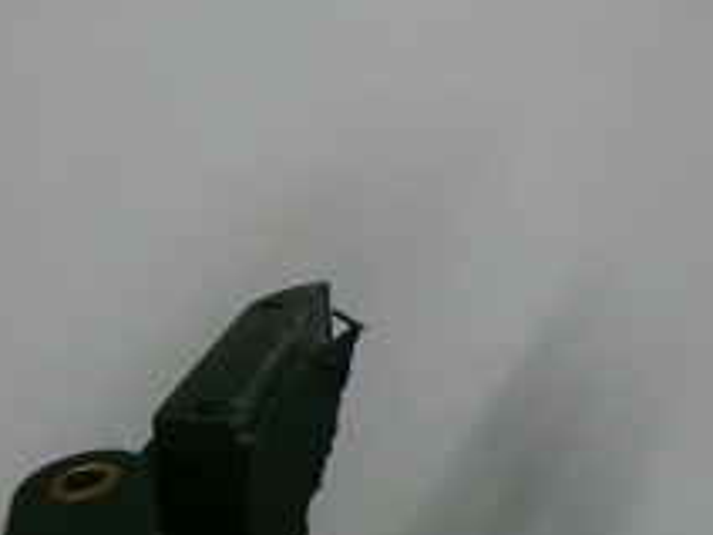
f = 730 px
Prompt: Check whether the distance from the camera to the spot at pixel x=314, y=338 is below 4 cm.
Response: No

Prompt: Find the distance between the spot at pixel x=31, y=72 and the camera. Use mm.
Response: From the viewpoint of this photo, the spot at pixel x=31, y=72 is 236 mm away.

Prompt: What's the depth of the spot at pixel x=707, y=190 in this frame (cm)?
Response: The distance from the camera to the spot at pixel x=707, y=190 is 20.2 cm.

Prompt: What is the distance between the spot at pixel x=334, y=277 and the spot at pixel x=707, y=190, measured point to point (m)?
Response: The vector from the spot at pixel x=334, y=277 to the spot at pixel x=707, y=190 has a length of 0.112 m.

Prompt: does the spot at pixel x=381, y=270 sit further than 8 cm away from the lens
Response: Yes

